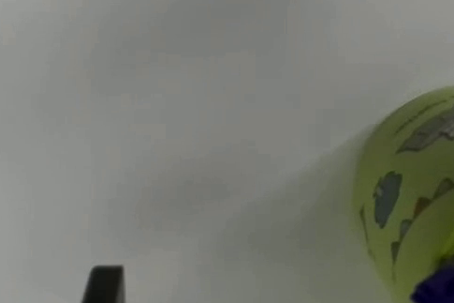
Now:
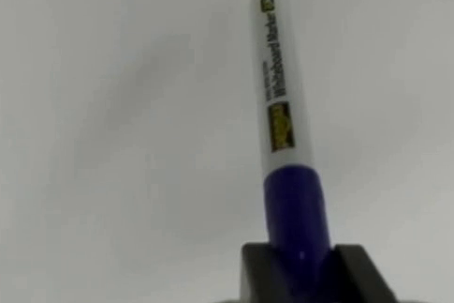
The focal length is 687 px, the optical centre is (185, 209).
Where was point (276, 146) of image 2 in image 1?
moved
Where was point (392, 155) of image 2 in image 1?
out of view
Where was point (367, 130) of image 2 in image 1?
out of view
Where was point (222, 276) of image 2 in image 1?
out of view
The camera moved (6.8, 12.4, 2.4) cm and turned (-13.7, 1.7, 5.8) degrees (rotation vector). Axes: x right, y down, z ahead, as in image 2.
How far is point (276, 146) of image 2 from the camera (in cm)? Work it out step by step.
In image 1: it moved, so can't triangulate
Estimated depth ≈ 19.1 cm
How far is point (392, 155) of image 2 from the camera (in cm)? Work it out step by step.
In image 1: out of view, so can't triangulate
Estimated depth ≈ 35.4 cm
